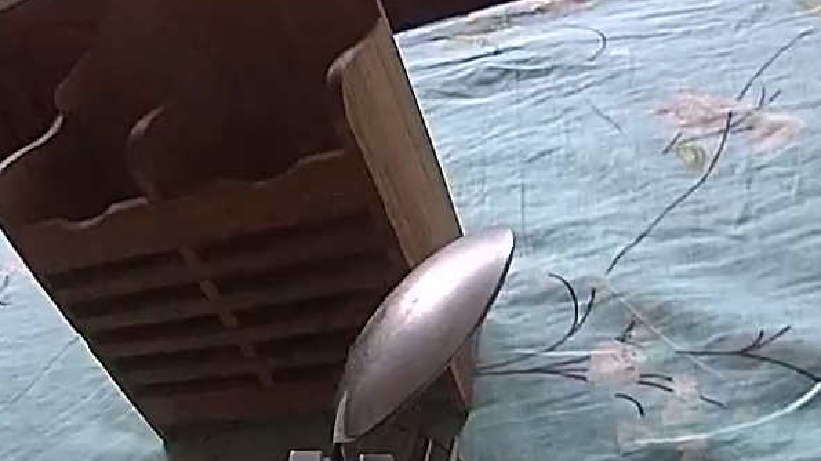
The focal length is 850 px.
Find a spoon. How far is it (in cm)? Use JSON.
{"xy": [429, 325], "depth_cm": 11.4}
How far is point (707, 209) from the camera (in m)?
0.341
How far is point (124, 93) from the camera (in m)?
0.328
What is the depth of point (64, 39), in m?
1.478
